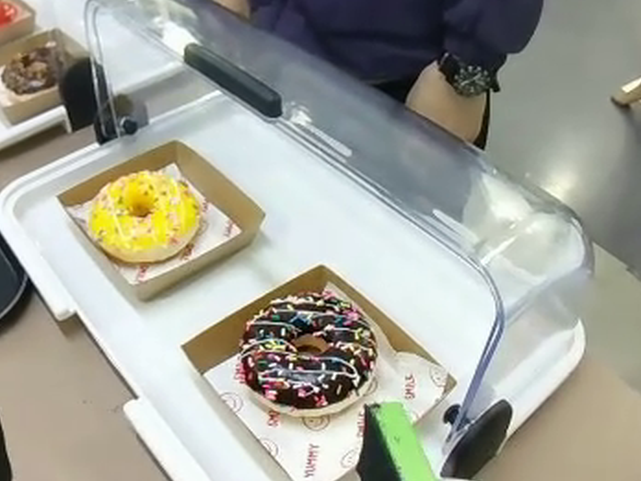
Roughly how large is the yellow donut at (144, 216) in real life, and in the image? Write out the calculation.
True size ~ 9.1 cm
Edge pixels: (91, 217), (199, 217)
Size in pixels = 199 - 91 = 108 px
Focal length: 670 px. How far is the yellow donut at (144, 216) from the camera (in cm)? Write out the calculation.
Distance from the camera = focal length * true size / size in pixels = 670 * 9.1 / 108 = 56.5 cm
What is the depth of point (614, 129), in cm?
198.2
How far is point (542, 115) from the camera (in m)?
2.065
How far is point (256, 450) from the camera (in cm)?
41.9
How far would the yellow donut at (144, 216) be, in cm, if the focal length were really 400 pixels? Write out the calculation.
Distance from the camera = focal length * true size / size in pixels = 400 * 9.1 / 108 = 33.7 cm
